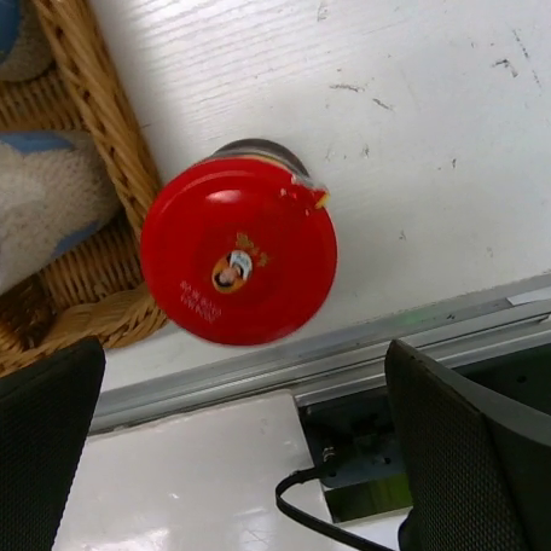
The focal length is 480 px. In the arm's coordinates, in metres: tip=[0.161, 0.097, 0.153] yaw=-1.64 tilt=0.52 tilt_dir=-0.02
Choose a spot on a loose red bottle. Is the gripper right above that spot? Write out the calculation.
Loose red bottle: pixel (239, 250)
Going straight down, the gripper lands at: (246, 329)
Gap right in the image ≈ -0.002 m
Gap up in the image ≈ 0.028 m
Image right, in the arm's axes = (cos(yaw), sin(yaw)) = (cos(-1.64), sin(-1.64)) = (-0.069, -0.998)
Image up, in the arm's axes = (-sin(yaw), cos(yaw)) = (0.998, -0.069)
Move = gap right × image right + gap up × image up = -0.002 × (-0.069, -0.998) + 0.028 × (0.998, -0.069) = (0.028, 0.000) m
Goal = tip + move = (0.161, 0.097) + (0.028, 0.000) = (0.189, 0.097) m
Length of the move = √(0.028² + 0.000²) = 0.028 m
Lined up (within 0.02 m)? 0.028 ≥ 0.02, so no
